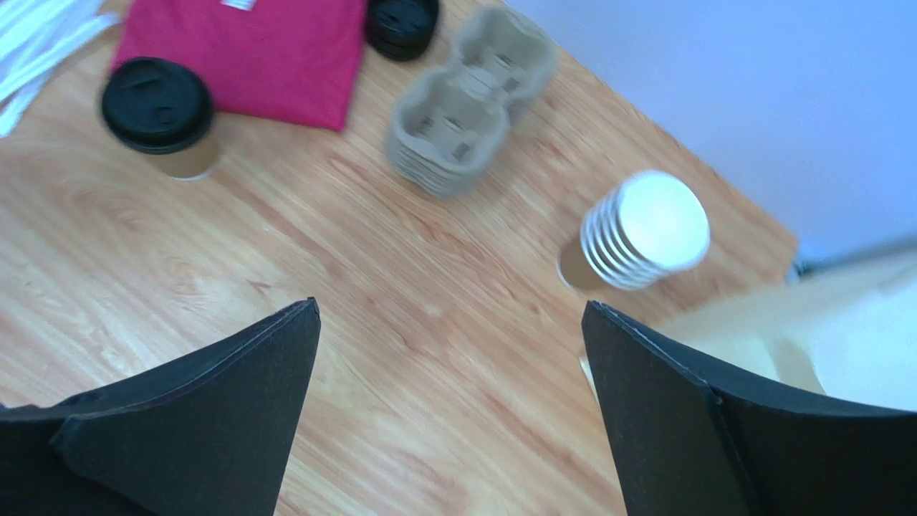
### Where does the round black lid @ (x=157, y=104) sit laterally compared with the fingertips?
9.7in to the left or so.

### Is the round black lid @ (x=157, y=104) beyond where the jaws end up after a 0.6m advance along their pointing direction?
no

